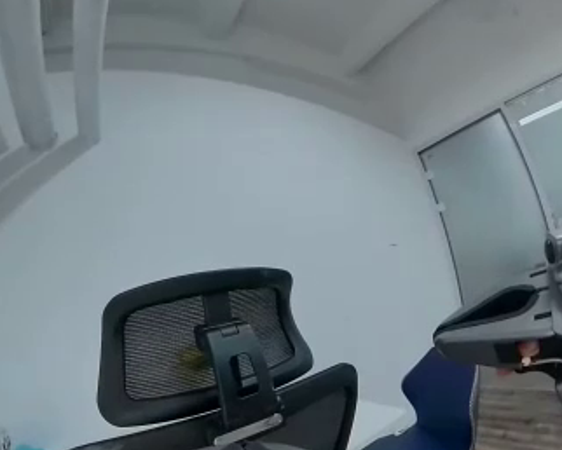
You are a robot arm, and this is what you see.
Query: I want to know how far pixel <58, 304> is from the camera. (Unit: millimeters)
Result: Pixel <58, 304> sits about 660 mm away.
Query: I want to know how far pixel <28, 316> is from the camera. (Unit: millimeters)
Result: Pixel <28, 316> sits about 585 mm away.
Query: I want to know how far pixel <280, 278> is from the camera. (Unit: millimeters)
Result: Pixel <280, 278> sits about 369 mm away.
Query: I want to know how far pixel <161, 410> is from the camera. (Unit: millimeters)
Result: Pixel <161, 410> sits about 239 mm away.
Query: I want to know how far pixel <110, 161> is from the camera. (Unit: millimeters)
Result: Pixel <110, 161> sits about 980 mm away.
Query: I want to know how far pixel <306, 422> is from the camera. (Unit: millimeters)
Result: Pixel <306, 422> sits about 323 mm away.
